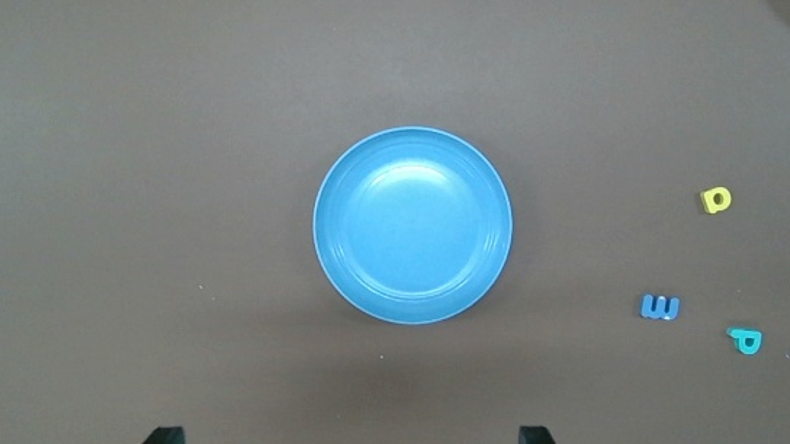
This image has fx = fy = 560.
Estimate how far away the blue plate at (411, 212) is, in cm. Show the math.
True span ≈ 19.7 cm
Edge pixels: (314, 225), (511, 225)
Span in pixels = 511 − 314 = 197 px
Distance = focal length × true span / span in pixels = 560 × 19.7 / 197 = 56.0 cm
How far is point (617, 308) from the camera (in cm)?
58.4
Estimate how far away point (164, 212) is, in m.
0.595
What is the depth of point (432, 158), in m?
0.569
